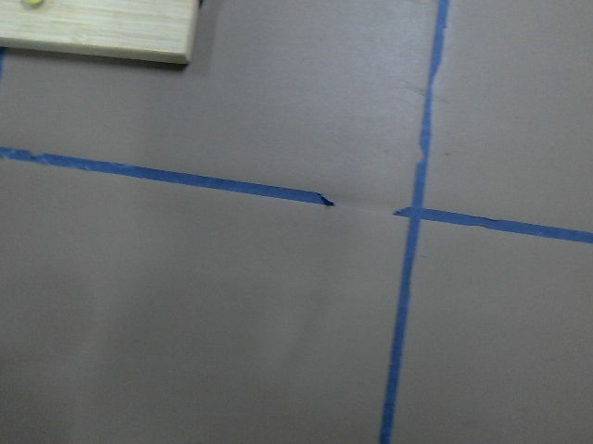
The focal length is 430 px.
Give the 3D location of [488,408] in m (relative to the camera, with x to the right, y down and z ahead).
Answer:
(0.162, 0.159, 0.362)

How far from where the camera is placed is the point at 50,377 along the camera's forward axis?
359 mm

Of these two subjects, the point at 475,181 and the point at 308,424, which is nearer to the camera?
the point at 308,424

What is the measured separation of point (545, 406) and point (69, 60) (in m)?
0.520

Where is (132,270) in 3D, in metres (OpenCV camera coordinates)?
(-0.142, 0.043, 0.371)

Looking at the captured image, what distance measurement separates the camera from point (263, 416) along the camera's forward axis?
0.358 metres

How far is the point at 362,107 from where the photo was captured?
0.390 m

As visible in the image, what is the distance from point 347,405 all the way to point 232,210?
7.62 inches

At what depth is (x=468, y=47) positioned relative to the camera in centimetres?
39.8

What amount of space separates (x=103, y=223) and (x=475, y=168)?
0.334 m

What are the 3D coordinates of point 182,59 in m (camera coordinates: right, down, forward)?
(-0.104, -0.145, 0.384)

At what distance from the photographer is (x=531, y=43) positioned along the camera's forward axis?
1.312 ft

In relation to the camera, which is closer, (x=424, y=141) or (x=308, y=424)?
(x=308, y=424)

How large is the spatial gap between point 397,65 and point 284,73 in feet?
0.343

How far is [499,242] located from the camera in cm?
37.8

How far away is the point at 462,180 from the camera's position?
38.4 cm

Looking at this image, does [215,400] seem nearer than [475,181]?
Yes

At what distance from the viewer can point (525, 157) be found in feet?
1.271

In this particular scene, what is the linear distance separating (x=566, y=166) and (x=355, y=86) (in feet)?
0.671

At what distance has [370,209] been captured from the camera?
0.379 metres

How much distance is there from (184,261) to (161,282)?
2.7 cm
